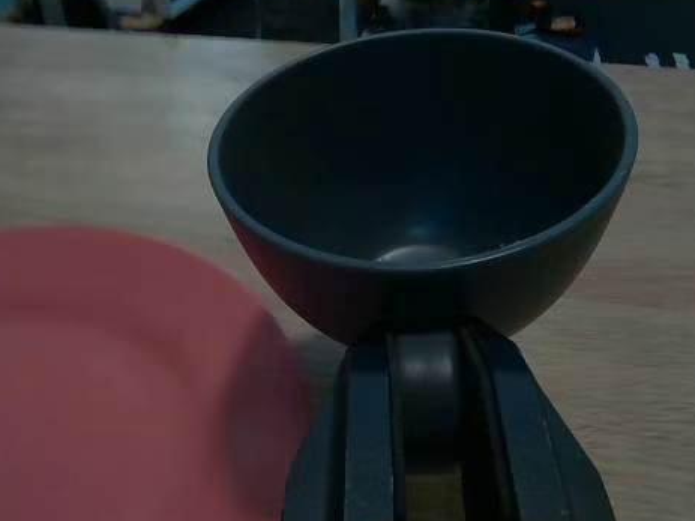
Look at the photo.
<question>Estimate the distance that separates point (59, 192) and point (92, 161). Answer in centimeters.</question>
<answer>About 3.1 cm apart.</answer>
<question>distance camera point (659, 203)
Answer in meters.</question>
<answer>Approximately 0.269 m.</answer>
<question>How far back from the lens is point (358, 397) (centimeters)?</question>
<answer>Depth: 8.0 cm.</answer>
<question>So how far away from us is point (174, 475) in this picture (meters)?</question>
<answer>Close to 0.162 m.</answer>
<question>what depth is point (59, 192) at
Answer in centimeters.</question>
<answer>Approximately 28.6 cm.</answer>
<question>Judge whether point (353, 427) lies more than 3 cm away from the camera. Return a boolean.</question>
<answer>true</answer>
